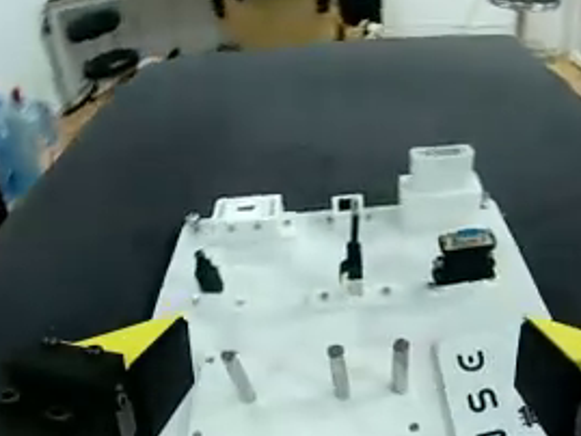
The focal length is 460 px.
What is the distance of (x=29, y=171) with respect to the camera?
1.757 metres

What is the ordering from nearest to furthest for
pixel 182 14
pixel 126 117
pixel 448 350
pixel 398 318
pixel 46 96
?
1. pixel 448 350
2. pixel 398 318
3. pixel 126 117
4. pixel 46 96
5. pixel 182 14

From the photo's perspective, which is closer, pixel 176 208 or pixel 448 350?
pixel 448 350

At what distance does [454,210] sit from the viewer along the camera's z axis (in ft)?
1.051

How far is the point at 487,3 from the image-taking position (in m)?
2.589

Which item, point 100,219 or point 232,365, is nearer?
point 232,365

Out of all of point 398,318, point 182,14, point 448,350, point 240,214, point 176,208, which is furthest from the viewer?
point 182,14

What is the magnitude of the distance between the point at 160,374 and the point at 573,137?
468 mm

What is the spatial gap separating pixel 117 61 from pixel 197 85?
1510 millimetres

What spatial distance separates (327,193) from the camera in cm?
39.3

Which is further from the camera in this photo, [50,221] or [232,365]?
[50,221]

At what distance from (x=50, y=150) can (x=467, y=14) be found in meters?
2.638

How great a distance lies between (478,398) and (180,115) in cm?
49.7

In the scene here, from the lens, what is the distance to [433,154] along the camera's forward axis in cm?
30.8

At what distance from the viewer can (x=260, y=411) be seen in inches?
9.06

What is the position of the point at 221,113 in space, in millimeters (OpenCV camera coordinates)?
(-90, -131, 565)

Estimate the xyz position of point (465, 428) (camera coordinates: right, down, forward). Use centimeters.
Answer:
(8.4, 11.0, 20.1)

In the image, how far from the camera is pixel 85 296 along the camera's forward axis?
328 millimetres

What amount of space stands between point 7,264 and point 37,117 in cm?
166.6

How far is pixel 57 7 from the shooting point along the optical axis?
7.352 feet

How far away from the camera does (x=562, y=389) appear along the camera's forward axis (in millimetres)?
79

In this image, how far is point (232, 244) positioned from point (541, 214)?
243mm

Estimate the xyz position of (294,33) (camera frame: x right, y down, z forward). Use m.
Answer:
(0.005, -0.674, 1.577)
